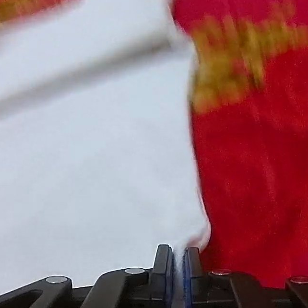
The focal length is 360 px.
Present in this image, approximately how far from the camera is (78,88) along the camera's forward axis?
0.367 meters

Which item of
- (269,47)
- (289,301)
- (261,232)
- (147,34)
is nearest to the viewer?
(289,301)

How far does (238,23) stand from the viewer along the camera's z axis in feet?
1.250

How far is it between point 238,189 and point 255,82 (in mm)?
113

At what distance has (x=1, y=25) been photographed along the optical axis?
0.613 meters

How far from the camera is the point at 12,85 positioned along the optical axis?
16.19 inches

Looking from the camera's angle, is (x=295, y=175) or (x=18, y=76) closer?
(x=295, y=175)

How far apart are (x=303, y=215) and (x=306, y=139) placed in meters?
0.064

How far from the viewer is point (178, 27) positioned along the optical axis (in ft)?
1.235

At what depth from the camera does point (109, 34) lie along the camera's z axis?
16.38 inches

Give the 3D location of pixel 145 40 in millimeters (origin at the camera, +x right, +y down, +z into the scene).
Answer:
(-10, -124, 382)

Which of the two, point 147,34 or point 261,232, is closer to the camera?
point 261,232

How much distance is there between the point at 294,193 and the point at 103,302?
189mm

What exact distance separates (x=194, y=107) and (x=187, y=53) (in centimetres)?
7.0

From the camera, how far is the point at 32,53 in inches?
17.79

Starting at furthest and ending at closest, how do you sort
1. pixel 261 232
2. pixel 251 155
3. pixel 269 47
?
pixel 269 47, pixel 251 155, pixel 261 232

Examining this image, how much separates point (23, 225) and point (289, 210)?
8.11 inches

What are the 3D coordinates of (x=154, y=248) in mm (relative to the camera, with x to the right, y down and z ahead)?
(0, 62, 233)

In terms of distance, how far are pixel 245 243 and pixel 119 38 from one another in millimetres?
281

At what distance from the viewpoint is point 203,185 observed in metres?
0.259

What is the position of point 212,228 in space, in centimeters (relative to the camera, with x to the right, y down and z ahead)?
(3.9, 5.0, 23.6)

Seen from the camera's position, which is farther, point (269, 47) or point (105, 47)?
point (105, 47)

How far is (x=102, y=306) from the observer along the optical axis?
77 millimetres
